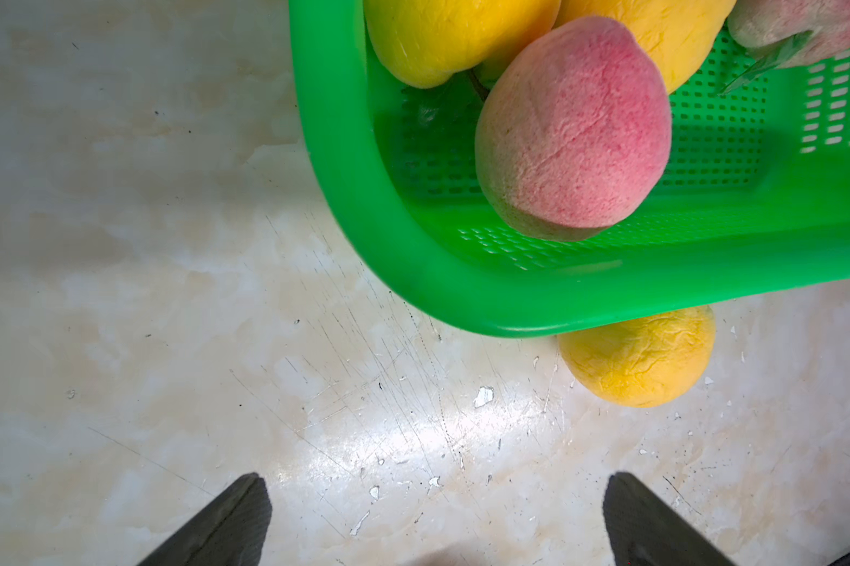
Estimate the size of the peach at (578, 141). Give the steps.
True span: about 6.5 cm
Edges: (516, 58), (631, 212)
Apparent span = sqrt((631 - 516)^2 + (212 - 58)^2) = 192 px
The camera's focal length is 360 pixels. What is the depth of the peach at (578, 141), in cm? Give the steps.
Distance = focal length * true span / apparent span = 360 * 6.5 / 192 = 12.2 cm
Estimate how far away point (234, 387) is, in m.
0.17
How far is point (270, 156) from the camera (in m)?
0.17
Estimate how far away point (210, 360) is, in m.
0.17
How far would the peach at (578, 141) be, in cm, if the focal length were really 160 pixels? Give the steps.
Distance = focal length * true span / apparent span = 160 * 6.5 / 192 = 5.4 cm
